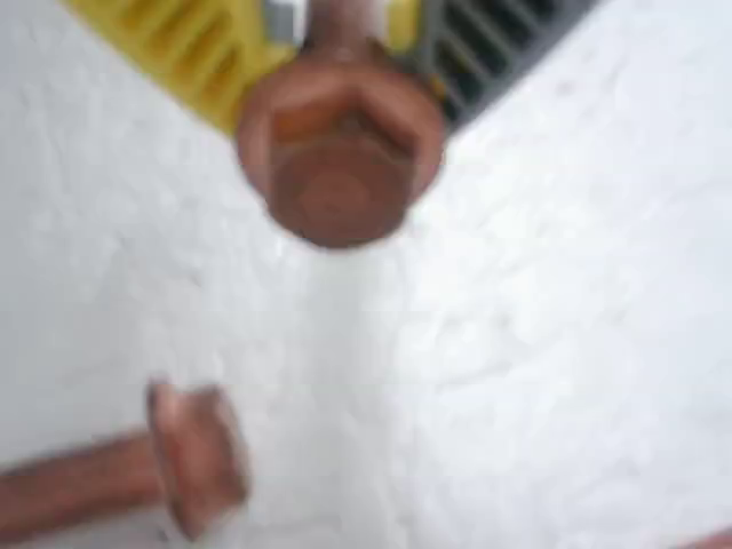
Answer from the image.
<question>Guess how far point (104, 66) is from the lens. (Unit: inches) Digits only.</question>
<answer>5.6</answer>
